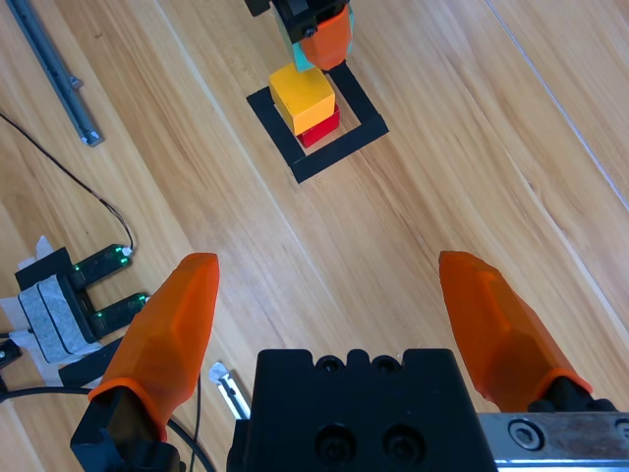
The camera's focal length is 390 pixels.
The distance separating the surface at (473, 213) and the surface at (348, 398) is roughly 33.3 centimetres.
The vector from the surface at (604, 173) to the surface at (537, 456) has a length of 39.4 centimetres.
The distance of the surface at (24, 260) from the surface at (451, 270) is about 41.0 centimetres.
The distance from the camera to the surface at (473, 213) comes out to 36.7 centimetres.
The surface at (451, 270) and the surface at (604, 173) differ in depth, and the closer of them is the surface at (451, 270).
